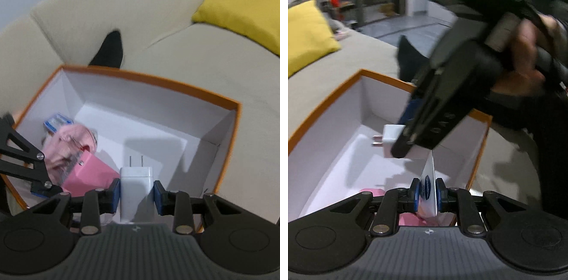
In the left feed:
**Question:** how far away is the white charger near (136, 188) from the camera in this shot
**Answer:** It's 13.4 cm away.

**Question:** Which lies at a shorter distance from the camera: the point at (140, 9) or the orange-rimmed box near (149, 79)?
**Answer:** The closer one is the orange-rimmed box near (149, 79).

**Question:** How far is the point at (141, 191) from where the picture was taken?
**Answer:** Its depth is about 13.4 cm.

**Question:** What's the distance to the point at (87, 193) from the camera position?
**Answer:** The depth is 9.2 cm.

**Question:** Next, the distance between the point at (116, 89) and the orange-rimmed box near (149, 79).
**Answer:** Straight line: 7.5 cm.

